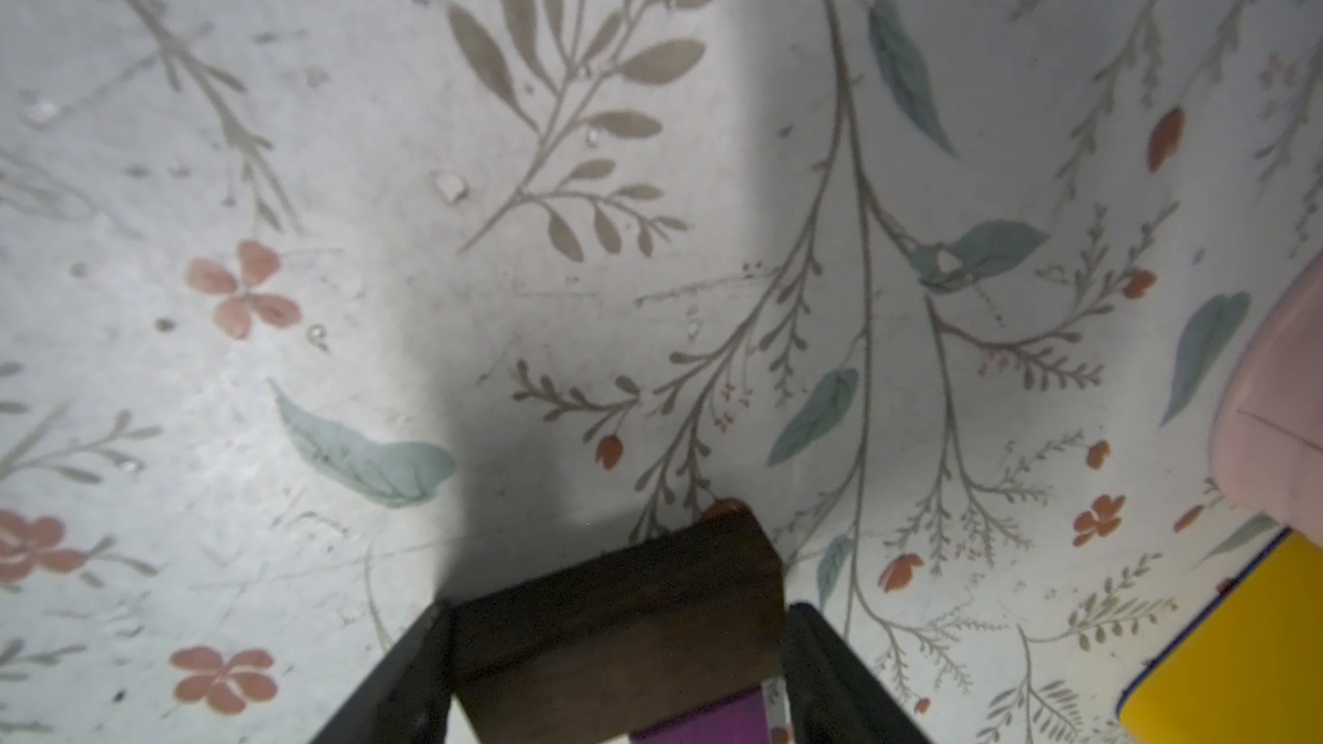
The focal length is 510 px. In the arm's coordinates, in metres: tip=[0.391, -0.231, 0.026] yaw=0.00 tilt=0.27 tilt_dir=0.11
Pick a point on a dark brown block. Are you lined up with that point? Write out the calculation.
Dark brown block: pixel (610, 637)
Where the gripper would land: (623, 629)
Offset right in the image ≈ -0.004 m
Offset up in the image ≈ 0.007 m
Image right, in the arm's axes = (cos(yaw), sin(yaw)) = (cos(0.00), sin(0.00)) = (1.000, 0.000)
Image up, in the arm's axes = (-sin(yaw), cos(yaw)) = (0.000, 1.000)
Move = offset right × image right + offset up × image up = -0.004 × (1.000, 0.000) + 0.007 × (0.000, 1.000) = (-0.004, 0.007) m
New position = tip + move = (0.391, -0.231) + (-0.004, 0.007) = (0.387, -0.224) m
Distance to move = √((-0.004)² + 0.007²) = 0.008 m
Lined up (within 0.02 m)? 0.008 < 0.02, so yes
